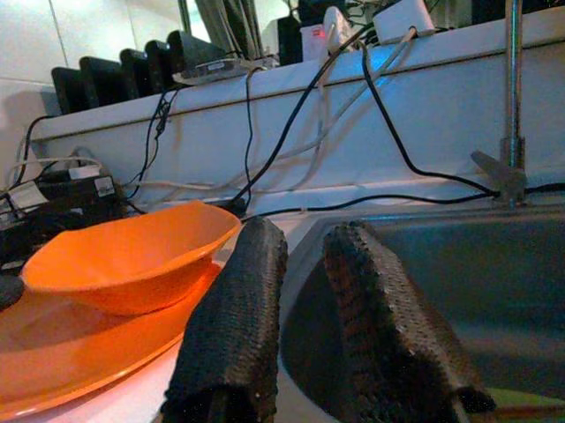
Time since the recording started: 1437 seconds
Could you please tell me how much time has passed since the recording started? 1437 seconds have passed since the recording started.
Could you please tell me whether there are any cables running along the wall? Yes, there are several.
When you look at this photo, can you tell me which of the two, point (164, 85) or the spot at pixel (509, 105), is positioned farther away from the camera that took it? Point (164, 85)
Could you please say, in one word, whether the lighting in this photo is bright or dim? Dim
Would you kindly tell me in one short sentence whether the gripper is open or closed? The gripper is open, with a gap between its two fingers.
